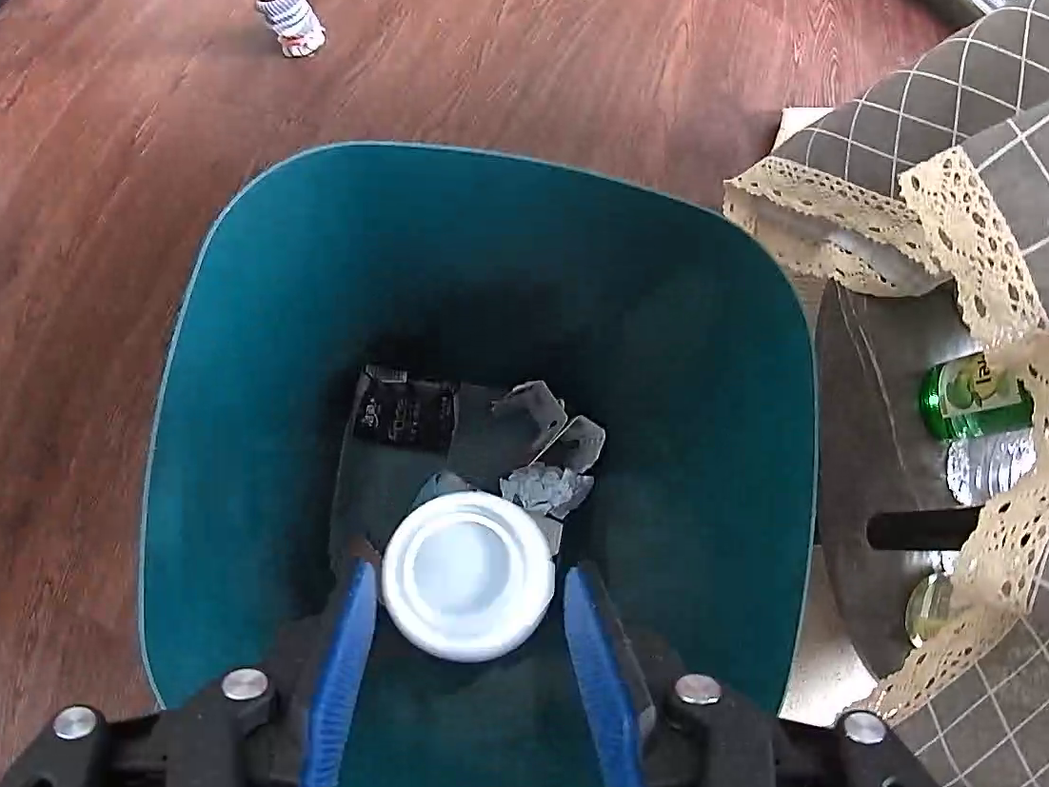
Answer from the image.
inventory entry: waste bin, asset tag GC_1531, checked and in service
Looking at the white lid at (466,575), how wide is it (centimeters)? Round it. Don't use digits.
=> four centimetres
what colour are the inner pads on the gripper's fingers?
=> blue
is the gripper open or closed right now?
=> it's partly open, with its fingers on either side of a round white object.
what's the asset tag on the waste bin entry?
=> the asset tag is GC_1531.
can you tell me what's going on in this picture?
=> a gripper is holding a round white object over a teal bin with some trash in it, on a reddish-brown wood-look floor beside a grey checked cloth with lace trim.
